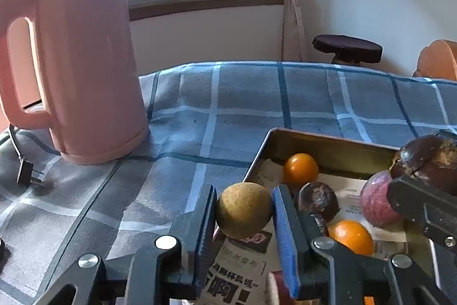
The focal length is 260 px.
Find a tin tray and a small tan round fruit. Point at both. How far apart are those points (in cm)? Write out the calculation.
Tin tray: at (328, 143), depth ~ 25.5 cm
Small tan round fruit: at (244, 209), depth ~ 10.5 cm
Difference in the image plane ~ 8.9 cm
Depth difference = 25.5 - 10.5 = 15.0 cm
Total distance = sqrt(difference in the image plane**2 + depth difference**2) = sqrt(8.9**2 + 15.0**2) = 17.4 cm
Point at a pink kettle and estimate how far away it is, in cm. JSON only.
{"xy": [78, 62], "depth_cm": 23.8}
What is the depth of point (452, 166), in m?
0.087
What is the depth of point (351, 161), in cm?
25.4
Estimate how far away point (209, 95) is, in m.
0.389
